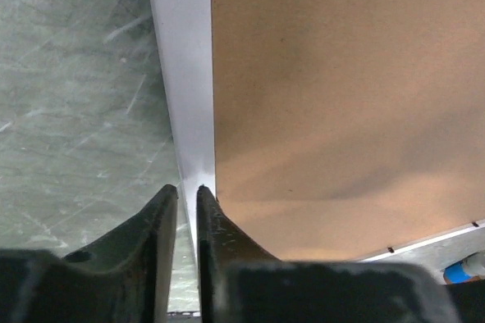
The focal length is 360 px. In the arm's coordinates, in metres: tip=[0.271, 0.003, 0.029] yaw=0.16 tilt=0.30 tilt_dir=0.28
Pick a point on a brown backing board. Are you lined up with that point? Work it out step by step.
Brown backing board: at (381, 59)
Where the gripper would land: (178, 168)
Gap right in the picture ≈ 0.084 m
Gap up in the picture ≈ 0.043 m
Picture right, in the arm's axes = (cos(yaw), sin(yaw)) = (cos(0.16), sin(0.16)) = (0.987, 0.159)
Picture up, in the arm's axes = (-sin(yaw), cos(yaw)) = (-0.159, 0.987)
Move = gap right × picture right + gap up × picture up = 0.084 × (0.987, 0.159) + 0.043 × (-0.159, 0.987) = (0.076, 0.056) m
New position = tip + move = (0.271, 0.003) + (0.076, 0.056) = (0.347, 0.059) m
Length of the move = √(0.076² + 0.056²) = 0.094 m
Lined up (within 0.02 m)? 0.094 ≥ 0.02, so no
